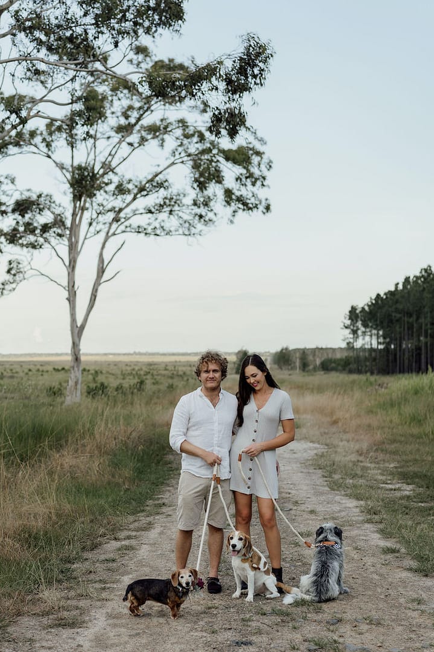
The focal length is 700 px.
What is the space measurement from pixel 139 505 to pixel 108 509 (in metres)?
0.76

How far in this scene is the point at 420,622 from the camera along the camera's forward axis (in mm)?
5097

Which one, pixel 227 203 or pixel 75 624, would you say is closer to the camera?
pixel 75 624

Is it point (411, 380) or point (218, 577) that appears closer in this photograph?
point (218, 577)

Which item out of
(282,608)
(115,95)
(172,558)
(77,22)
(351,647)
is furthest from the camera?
(115,95)

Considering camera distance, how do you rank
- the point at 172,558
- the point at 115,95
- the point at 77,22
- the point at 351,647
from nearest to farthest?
the point at 351,647 → the point at 172,558 → the point at 77,22 → the point at 115,95

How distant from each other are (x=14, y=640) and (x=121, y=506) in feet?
15.6

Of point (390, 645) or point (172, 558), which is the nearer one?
point (390, 645)

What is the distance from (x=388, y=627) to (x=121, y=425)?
9850 mm

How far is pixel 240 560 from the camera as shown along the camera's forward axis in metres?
5.37

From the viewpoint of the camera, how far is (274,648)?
457 cm

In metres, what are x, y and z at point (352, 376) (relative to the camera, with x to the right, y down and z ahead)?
(11.71, 4.37, 60.87)

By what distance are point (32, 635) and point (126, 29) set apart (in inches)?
609

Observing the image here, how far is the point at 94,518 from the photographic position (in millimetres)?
8680

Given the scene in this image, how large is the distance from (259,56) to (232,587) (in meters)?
13.2

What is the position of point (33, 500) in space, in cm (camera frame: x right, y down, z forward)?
(-225, 214, 865)

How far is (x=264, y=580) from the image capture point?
5.53 m

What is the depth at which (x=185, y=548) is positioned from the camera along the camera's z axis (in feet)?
18.7

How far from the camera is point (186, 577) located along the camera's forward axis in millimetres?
4934

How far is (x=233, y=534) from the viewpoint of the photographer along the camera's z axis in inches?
204

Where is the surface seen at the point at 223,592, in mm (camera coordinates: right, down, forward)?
(55, 2208, 5848)

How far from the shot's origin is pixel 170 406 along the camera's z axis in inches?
911

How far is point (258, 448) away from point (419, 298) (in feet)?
229
